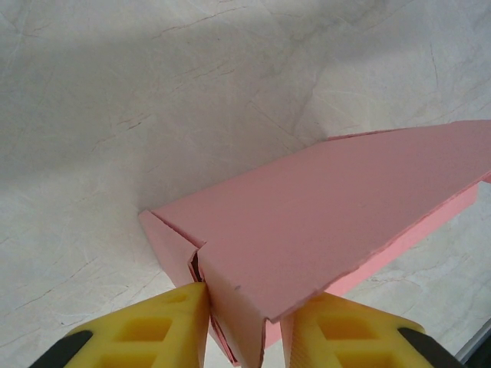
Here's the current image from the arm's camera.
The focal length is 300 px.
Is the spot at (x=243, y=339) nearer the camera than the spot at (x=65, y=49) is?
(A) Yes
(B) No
A
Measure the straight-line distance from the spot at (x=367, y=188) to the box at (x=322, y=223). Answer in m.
0.029 metres
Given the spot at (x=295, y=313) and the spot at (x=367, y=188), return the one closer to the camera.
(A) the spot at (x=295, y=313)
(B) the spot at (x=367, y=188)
A
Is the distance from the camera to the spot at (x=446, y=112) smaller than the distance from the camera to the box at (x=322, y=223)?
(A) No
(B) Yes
A
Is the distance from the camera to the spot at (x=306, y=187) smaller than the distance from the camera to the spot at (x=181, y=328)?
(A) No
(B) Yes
A
